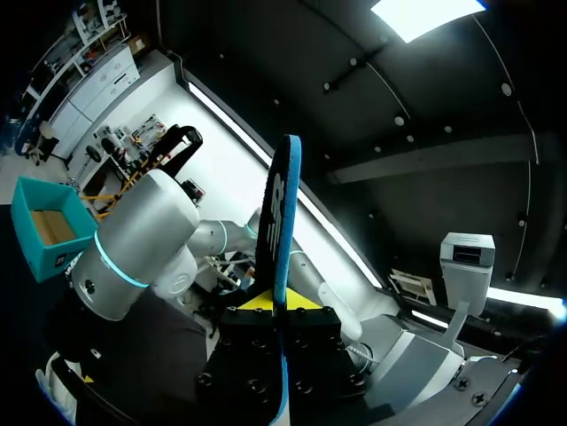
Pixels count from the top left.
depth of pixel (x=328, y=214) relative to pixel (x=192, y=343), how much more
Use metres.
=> 2.72 m
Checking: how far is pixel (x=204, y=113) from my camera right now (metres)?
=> 2.87 m
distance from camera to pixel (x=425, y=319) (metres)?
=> 2.76 m
